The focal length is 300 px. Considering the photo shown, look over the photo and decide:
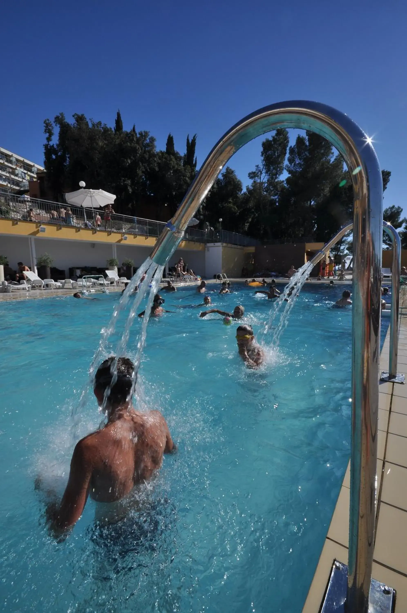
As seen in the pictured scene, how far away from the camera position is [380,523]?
1.76m

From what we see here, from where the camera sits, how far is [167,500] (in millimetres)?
2441

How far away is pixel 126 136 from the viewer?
101ft

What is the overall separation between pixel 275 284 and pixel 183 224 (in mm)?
18371

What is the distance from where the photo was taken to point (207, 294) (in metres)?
17.4

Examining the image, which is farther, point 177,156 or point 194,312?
point 177,156

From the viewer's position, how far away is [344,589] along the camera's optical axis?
131 cm

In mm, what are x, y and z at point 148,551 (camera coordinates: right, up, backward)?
(-383, -1715, -2084)

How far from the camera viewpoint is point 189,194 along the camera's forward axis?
3.55ft

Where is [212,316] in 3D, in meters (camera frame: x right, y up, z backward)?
(0.33, -0.36, -10.85)

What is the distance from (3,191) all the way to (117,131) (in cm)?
1871

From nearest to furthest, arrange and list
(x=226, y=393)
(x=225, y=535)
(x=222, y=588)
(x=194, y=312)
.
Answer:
(x=222, y=588), (x=225, y=535), (x=226, y=393), (x=194, y=312)

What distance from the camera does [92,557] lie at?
206 cm

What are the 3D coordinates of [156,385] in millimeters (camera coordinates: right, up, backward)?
(-821, -1374, -5160)

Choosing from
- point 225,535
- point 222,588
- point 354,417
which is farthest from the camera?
point 225,535

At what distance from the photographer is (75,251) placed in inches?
919

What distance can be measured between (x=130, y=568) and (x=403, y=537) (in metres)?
1.70

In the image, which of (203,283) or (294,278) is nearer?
(294,278)

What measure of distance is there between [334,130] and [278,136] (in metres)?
42.6

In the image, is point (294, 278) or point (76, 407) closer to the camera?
point (76, 407)

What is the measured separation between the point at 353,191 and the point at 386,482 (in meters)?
2.18

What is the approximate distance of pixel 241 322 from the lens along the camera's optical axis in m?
9.68

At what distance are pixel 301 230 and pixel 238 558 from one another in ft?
131
